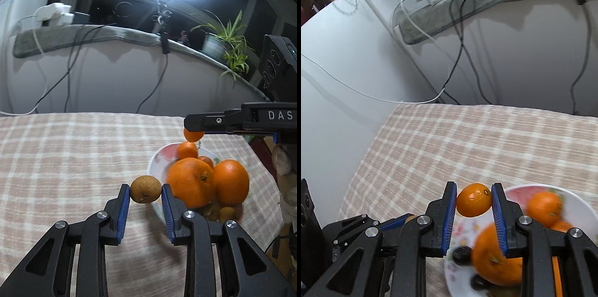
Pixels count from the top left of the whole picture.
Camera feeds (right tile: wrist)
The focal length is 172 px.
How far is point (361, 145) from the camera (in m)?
0.408
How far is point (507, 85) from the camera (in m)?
0.435
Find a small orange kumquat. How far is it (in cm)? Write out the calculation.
Pixel: (474, 199)
Edges: (466, 186), (480, 215)
Size in the image = √((480 − 466)² + (215 − 186)²) = 32 px
Physical size ≈ 2.3 cm
Distance from the camera = focal length × physical size / size in the image = 172 × 2.3 / 32 = 12.4 cm
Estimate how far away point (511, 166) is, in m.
0.231
